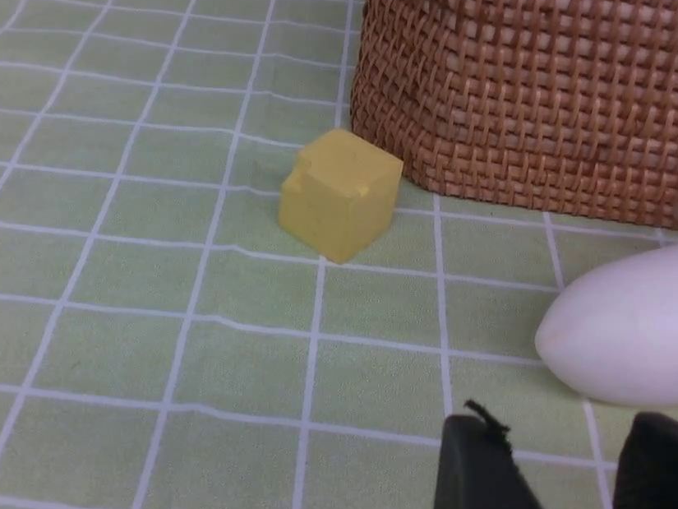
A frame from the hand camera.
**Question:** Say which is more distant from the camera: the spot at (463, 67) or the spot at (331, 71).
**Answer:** the spot at (331, 71)

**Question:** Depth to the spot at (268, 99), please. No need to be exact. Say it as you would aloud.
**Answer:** fifteen inches

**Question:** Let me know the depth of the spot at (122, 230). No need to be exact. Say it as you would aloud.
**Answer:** twelve inches

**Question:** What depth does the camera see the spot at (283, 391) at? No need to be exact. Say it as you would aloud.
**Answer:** ten inches

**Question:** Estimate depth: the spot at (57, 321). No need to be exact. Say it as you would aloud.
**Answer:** ten inches

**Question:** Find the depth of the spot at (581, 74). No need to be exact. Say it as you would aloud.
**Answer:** twelve inches

